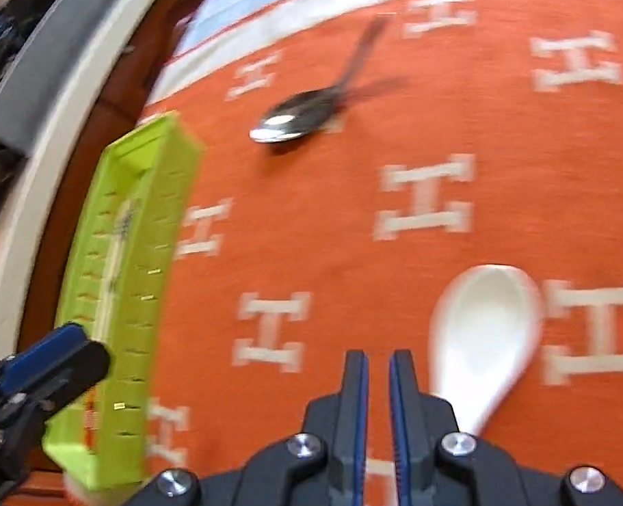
Between point x=621, y=26 and point x=350, y=109, which is nearer the lens?
=> point x=621, y=26
Between point x=435, y=392 and point x=334, y=202, which is nearer the lens?
=> point x=435, y=392
Between point x=19, y=191 and point x=438, y=368, which is nearer the lens?
=> point x=438, y=368
What's the distance to point x=229, y=220 from the camera position? No need to be exact. Don't use digits.
=> twenty-nine centimetres
Please determine how far apart point x=350, y=109 and point x=438, y=368 are. No need to be exact. Don't use digits.
=> seventeen centimetres
